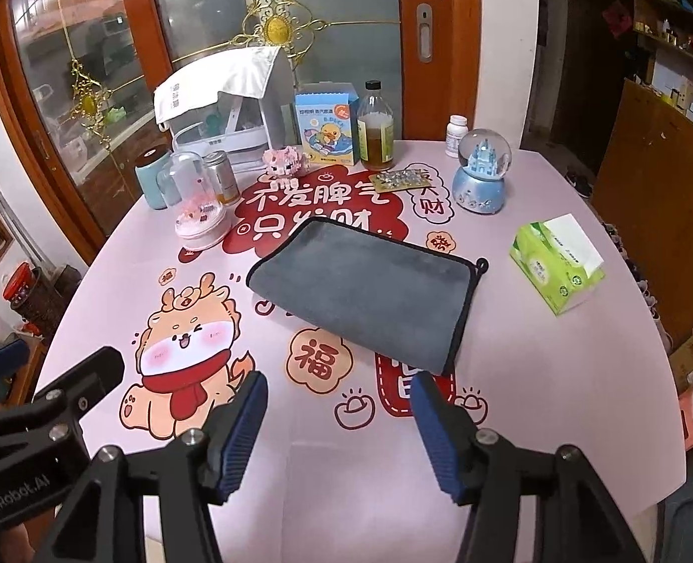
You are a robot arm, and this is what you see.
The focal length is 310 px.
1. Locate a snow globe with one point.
482,174
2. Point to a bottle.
376,126
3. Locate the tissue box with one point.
557,266
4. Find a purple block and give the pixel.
Purple block not found
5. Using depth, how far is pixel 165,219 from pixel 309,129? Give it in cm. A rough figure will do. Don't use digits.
Thirty-eight centimetres
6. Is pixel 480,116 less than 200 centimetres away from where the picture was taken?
Yep
